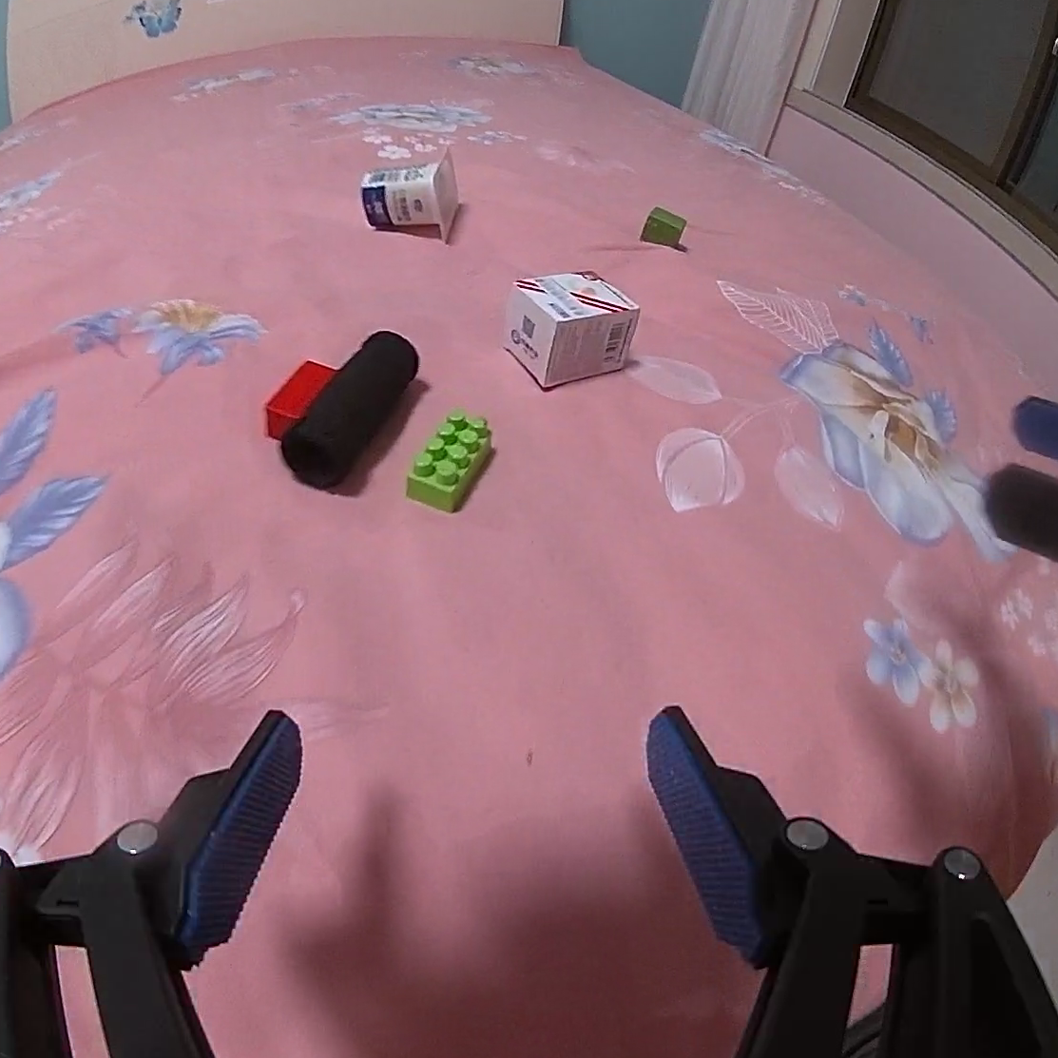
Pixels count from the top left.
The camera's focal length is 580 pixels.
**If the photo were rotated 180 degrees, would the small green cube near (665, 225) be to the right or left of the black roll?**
Left.

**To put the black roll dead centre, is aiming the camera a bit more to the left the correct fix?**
Yes.

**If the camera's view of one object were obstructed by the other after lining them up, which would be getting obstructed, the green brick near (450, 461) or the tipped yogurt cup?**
The tipped yogurt cup.

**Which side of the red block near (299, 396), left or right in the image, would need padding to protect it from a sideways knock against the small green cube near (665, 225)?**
Right.

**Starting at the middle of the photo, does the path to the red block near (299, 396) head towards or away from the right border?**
Away from.

